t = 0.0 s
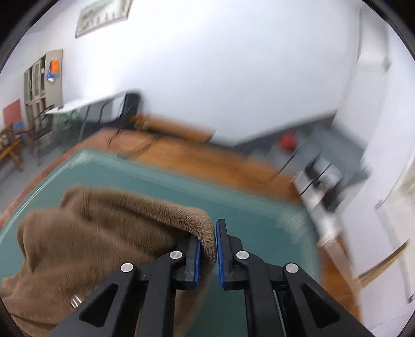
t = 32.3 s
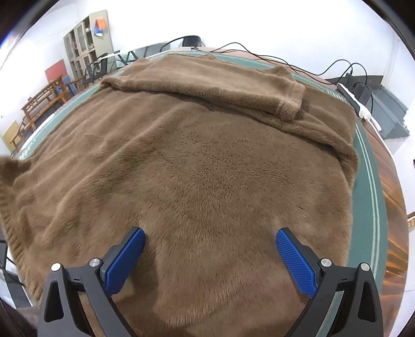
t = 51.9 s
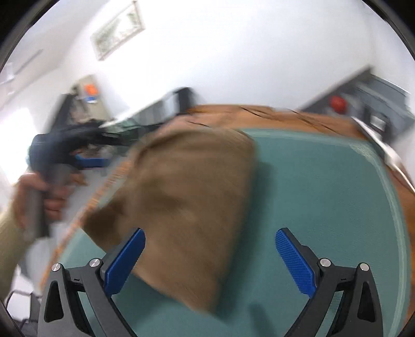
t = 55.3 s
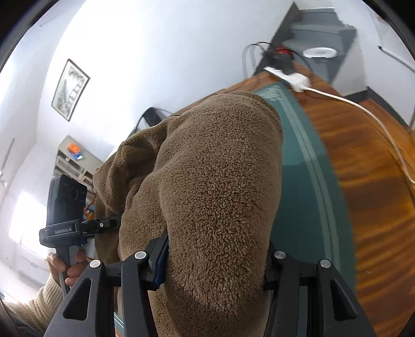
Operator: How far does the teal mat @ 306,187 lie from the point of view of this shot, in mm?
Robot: 219 millimetres
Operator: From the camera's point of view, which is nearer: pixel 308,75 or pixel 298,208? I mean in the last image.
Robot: pixel 298,208
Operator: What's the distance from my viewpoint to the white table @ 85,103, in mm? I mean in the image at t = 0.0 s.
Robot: 1388 millimetres
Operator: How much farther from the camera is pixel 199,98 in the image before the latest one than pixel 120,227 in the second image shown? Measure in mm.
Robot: 1764 millimetres
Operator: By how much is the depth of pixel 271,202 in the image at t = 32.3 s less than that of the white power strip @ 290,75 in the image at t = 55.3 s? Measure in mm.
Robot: 237 millimetres
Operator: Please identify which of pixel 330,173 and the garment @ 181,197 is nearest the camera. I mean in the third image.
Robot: the garment @ 181,197
